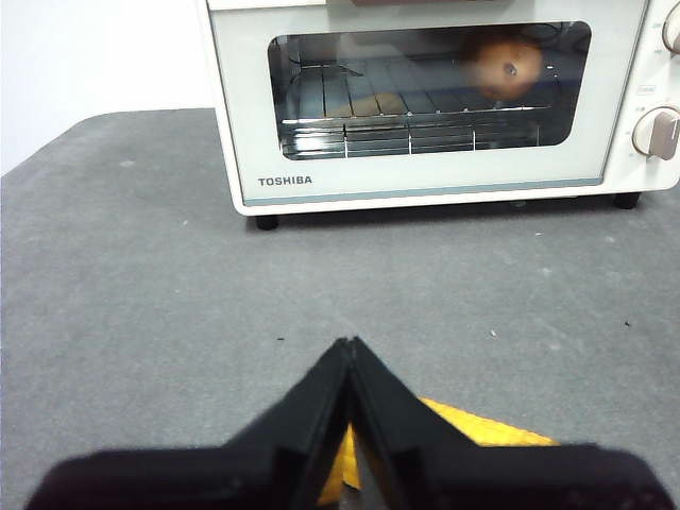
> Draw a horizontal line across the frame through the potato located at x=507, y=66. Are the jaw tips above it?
no
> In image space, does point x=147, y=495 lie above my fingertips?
no
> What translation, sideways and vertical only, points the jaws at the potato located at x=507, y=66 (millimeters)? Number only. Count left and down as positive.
(-111, -76)
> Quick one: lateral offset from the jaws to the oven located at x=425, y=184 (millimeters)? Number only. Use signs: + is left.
-61
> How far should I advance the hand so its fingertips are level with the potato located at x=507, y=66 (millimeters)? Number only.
261
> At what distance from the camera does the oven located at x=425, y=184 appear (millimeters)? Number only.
388
